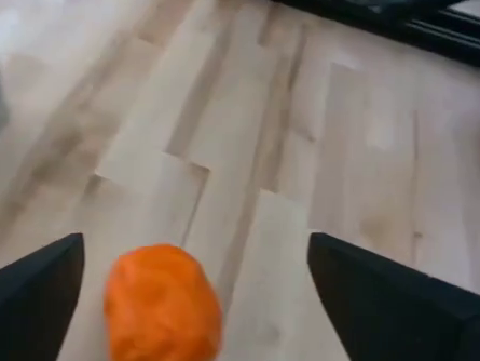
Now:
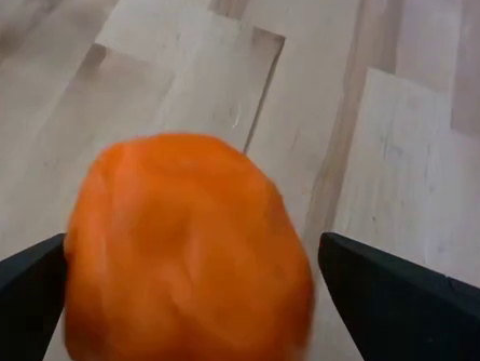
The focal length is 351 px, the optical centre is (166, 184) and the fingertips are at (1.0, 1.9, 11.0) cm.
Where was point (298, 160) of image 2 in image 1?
[215, 247]
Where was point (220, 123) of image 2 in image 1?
[168, 226]
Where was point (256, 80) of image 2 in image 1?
[191, 197]
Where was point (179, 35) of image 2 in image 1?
[146, 168]
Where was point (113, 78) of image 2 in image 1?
[105, 196]
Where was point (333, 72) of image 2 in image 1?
[239, 192]
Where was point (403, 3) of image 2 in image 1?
[284, 146]
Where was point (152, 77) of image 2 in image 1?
[129, 196]
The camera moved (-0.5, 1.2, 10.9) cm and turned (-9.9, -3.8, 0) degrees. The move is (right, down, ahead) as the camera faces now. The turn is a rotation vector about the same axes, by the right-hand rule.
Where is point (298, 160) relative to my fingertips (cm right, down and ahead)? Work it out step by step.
In image 1: (215, 247)
Lens distortion: small
With the camera's turn undone = (215, 247) rotated by (9.9, 3.8, 0) degrees = (238, 186)
Disparity in x = 238 − 298 = -60 px
Pixels from centre = 238 − 166 = 72 px
Depth = (focal length × move right − pixels from centre × move ahead) / disparity = (351 × (-0.5) − 72 × 10.9) / (-60) = (-175.5 − 784.8) / (-60) = -960.3 / (-60) = 16.0 cm
Right of the camera = (x − centre x) × depth / focal length = (298 − 166) × 16.0 / 351 = 6.0 cm
Down from the camera = (y − centre y) × depth / focal length = (160 − 184) × 16.0 / 351 = -1.1 cm
Offset = (right, down, depth) − fingertips = (6.0, -1.1, 16.0) − (1.0, 1.9, 11.0) = (5.0, -3.0, 5.0) cm
Would closing now pinch that exact spot? no
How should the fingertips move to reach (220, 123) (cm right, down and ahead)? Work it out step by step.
In image 1: (168, 226)
Lens distortion: small
With the camera's turn undone = (168, 226) rotated by (9.9, 3.8, 0) degrees = (191, 165)
Disparity in y = 165 − 123 = 42 px
Pixels from centre = 165 − 184 = -19 px
Depth = (focal length × move down − pixels from centre × move ahead) / disparity = (351 × 1.2 − (-19) × 10.9) / 42 = (421.2 − (-207.1)) / 42 = 628.3 / 42 = 15.0 cm
Right of the camera = (x − centre x) × depth / focal length = (220 − 166) × 15.0 / 351 = 2.3 cm
Down from the camera = (y − centre y) × depth / focal length = (123 − 184) × 15.0 / 351 = -2.6 cm
Offset = (right, down, depth) − fingertips = (2.3, -2.6, 15.0) − (1.0, 1.9, 11.0) = (1.3, -4.5, 4.0) cm
Would closing now pinch that exact spot? no
